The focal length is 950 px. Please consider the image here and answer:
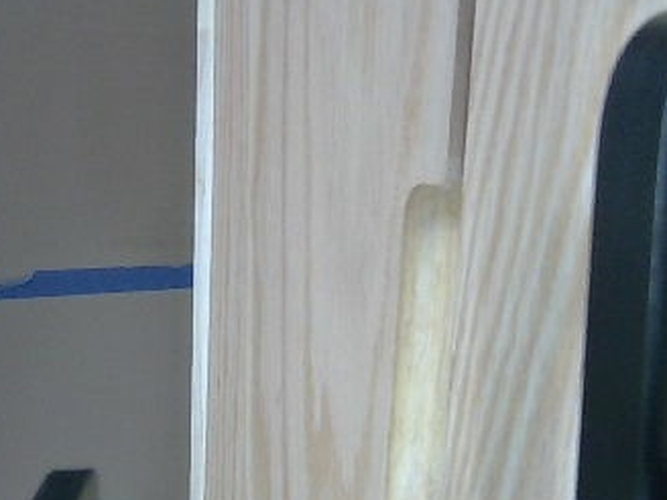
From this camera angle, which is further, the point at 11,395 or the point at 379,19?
the point at 11,395

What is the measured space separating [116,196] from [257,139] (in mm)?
67

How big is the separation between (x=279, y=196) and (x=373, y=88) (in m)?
0.063

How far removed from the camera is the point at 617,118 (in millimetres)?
141

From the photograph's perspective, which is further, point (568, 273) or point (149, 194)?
point (149, 194)

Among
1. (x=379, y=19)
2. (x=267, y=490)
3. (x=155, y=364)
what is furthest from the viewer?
(x=155, y=364)

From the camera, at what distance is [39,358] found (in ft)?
1.130

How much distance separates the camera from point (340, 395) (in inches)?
10.67

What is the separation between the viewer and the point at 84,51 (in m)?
0.333

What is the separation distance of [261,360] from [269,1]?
0.382 feet

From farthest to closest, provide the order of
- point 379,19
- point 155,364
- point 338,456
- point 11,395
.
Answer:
point 155,364
point 11,395
point 338,456
point 379,19

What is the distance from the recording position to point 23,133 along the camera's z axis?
12.91 inches

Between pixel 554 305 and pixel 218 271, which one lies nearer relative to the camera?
pixel 554 305

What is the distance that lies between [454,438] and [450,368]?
1.6 centimetres

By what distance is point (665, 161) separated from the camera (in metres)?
0.133

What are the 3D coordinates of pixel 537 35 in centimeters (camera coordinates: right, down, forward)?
(4.2, -4.4, 19.6)

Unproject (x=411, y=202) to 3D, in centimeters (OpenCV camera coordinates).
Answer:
(1.9, -1.2, 23.6)

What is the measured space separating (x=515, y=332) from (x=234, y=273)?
0.481 feet

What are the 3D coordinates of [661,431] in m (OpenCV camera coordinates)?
(0.047, 0.026, 0.138)

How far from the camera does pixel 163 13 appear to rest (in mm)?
345

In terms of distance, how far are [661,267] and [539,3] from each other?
0.080 meters

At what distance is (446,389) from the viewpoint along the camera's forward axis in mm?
230

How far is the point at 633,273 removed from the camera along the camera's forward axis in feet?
0.455
